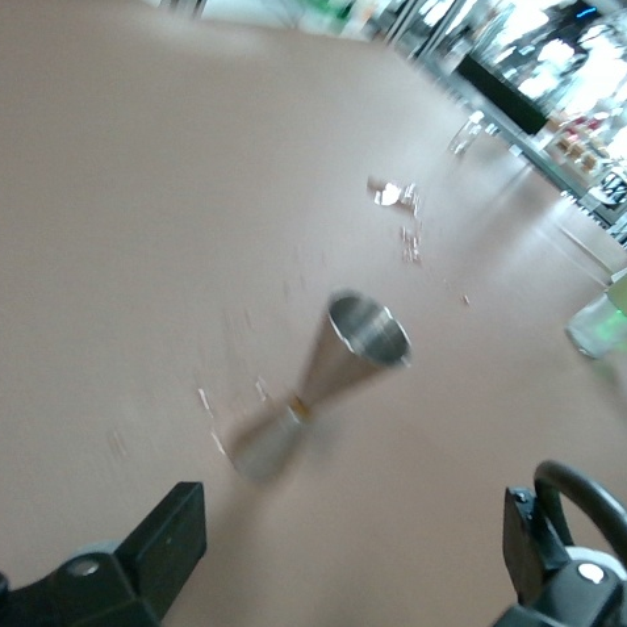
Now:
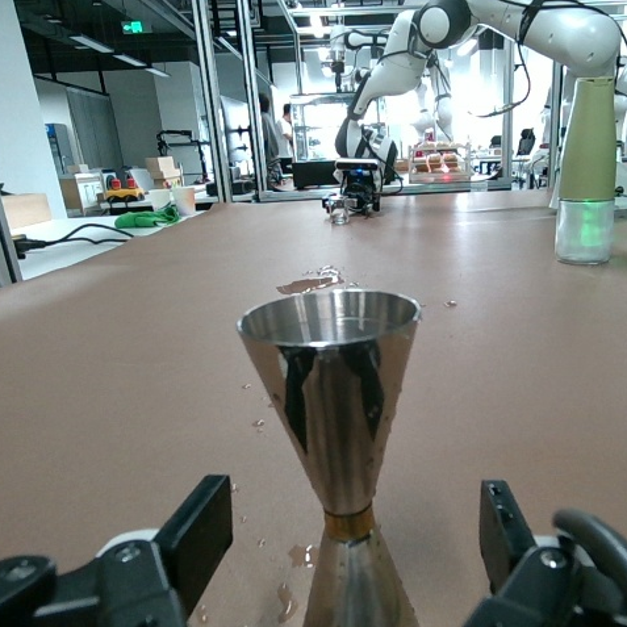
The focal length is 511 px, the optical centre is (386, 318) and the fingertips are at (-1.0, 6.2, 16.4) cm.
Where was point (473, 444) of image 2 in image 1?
[396, 412]
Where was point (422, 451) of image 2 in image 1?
[371, 394]
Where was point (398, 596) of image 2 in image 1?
[295, 453]
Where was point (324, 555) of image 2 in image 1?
[279, 407]
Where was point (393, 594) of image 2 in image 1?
[293, 450]
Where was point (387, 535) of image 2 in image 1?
[314, 424]
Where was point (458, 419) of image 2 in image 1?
[401, 389]
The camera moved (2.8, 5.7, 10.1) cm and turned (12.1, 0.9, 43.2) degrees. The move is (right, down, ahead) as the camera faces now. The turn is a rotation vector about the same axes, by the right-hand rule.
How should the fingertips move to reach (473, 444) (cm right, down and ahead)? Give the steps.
In image 1: (396, 412)
Lens distortion: small
With the camera's turn undone = (396, 412) rotated by (-12.1, -0.9, -43.2) degrees = (495, 487)
Shift in y = 487 - 444 = 43 px
Pixels from centre = 487 - 318 = 169 px
Depth = (focal length × move down - pixels from centre × move ahead) / shift = (511 × 5.7 - 169 × 10.1) / 43 = (2912.7 - 1706.9) / 43 = 1205.8 / 43 = 28.0 cm
Right of the camera = (x - centre x) × depth / focal length = (473 - 386) × 28.0 / 511 = 4.8 cm
Down from the camera = (y - centre y) × depth / focal length = (444 - 318) × 28.0 / 511 = 6.9 cm
From the fingertips = (right, down, depth) - fingertips = (4.8, 6.9, 28.0) - (-1.0, 6.2, 16.4) = (5.8, 0.7, 11.6) cm
Would closing now pinch that exact spot? no
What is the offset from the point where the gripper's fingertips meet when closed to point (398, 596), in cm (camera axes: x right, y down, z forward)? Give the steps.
In image 1: (295, 453)
Lens distortion: small
With the camera's turn undone = (295, 453) rotated by (-12.1, -0.9, -43.2) degrees = (448, 600)
Shift in x = 448 - 398 = 50 px
Pixels from centre = 448 - 386 = 62 px
Depth = (focal length × move right - pixels from centre × move ahead) / shift = (511 × 2.8 - 62 × 10.1) / 50 = (1430.8 - 626.2) / 50 = 804.6 / 50 = 16.1 cm
Right of the camera = (x - centre x) × depth / focal length = (398 - 386) × 16.1 / 511 = 0.4 cm
Down from the camera = (y - centre y) × depth / focal length = (596 - 318) × 16.1 / 511 = 8.8 cm
From the fingertips = (right, down, depth) - fingertips = (0.4, 8.8, 16.1) - (-1.0, 6.2, 16.4) = (1.4, 2.6, -0.3) cm
Would closing now pinch that exact spot? no
